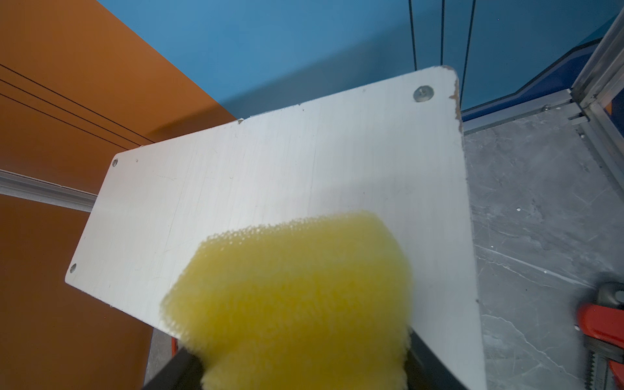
Operator: Work out how far the point at (422, 232) is from the camera's viewpoint.
Robot: Estimated at 12.1 cm.
Operator: Work out how far the point at (108, 239) is from the camera's viewpoint.
Robot: Estimated at 30.2 cm.
Operator: Work out how far the point at (108, 34) is from the camera's viewpoint.
Robot: Estimated at 28.9 cm.
Operator: Work out how far the point at (208, 141) is from the camera's viewpoint.
Robot: Estimated at 25.5 cm.
Operator: Work out how far the point at (228, 310) is from the camera's viewpoint.
Robot: Estimated at 7.4 cm.
Operator: Work out how far the point at (285, 199) is from the camera's viewpoint.
Robot: Estimated at 17.5 cm.
Operator: I'd like to know the distance between the point at (108, 34) and the point at (208, 141).
Robot: 20.7 cm
Operator: Estimate the distance that separates the point at (422, 232) and the point at (384, 22).
Robot: Roughly 29.4 cm.
